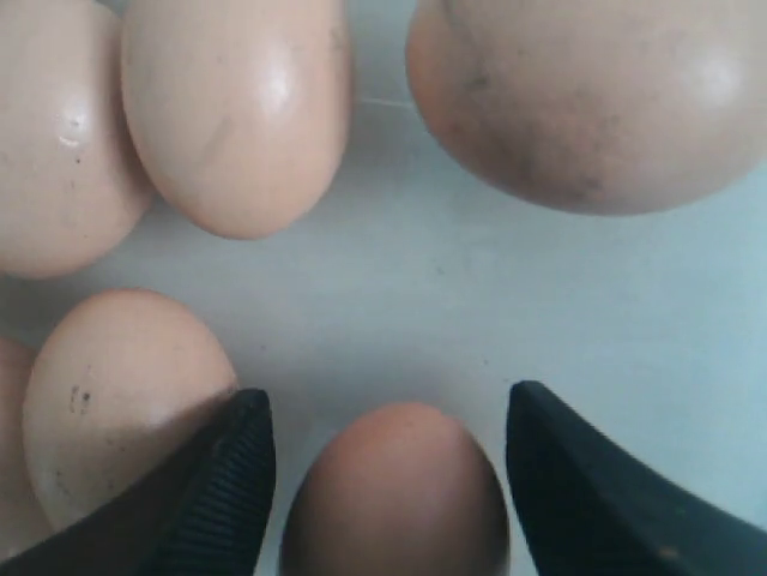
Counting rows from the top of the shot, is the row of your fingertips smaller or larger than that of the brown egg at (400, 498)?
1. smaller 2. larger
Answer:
1
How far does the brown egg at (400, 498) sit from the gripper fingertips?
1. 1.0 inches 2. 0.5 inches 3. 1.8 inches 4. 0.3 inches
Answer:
1
